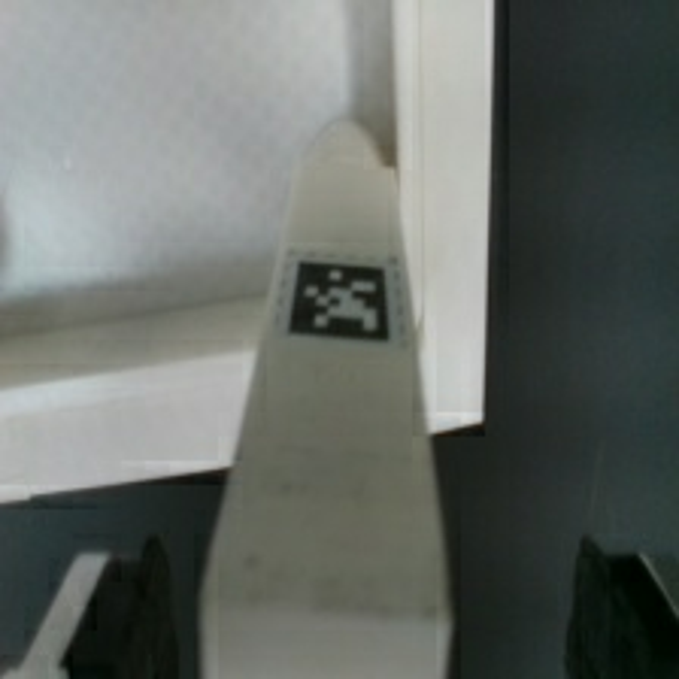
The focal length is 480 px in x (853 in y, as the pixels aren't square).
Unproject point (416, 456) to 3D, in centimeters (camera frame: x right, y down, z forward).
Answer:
(1.2, 1.1, 7.6)

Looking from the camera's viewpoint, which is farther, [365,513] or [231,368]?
[231,368]

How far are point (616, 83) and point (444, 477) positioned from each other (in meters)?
0.110

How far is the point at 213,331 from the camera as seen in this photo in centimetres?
17.9

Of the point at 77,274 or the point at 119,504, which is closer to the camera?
the point at 77,274

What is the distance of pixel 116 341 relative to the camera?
0.184 meters

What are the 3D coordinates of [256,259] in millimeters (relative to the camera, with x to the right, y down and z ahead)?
(-34, -16, 187)

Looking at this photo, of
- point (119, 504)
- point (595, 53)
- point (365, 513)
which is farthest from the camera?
point (119, 504)

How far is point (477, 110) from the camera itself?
0.480ft

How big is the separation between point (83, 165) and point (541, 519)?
209 mm

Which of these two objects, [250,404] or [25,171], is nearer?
[250,404]

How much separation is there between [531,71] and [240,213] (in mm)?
109

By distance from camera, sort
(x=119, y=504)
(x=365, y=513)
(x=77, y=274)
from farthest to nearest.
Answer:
(x=119, y=504) > (x=77, y=274) > (x=365, y=513)

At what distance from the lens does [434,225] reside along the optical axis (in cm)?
15.6

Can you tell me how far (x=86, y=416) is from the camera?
0.177 m

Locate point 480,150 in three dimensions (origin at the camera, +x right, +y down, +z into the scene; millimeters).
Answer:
(42, -32, 149)

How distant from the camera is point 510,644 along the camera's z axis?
0.242 metres

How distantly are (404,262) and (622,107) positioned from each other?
107mm

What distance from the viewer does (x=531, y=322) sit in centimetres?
19.4

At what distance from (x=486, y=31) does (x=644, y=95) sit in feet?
0.235

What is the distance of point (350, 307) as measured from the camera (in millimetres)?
102

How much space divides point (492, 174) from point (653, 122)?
5.7cm

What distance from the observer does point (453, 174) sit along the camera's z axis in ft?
0.498
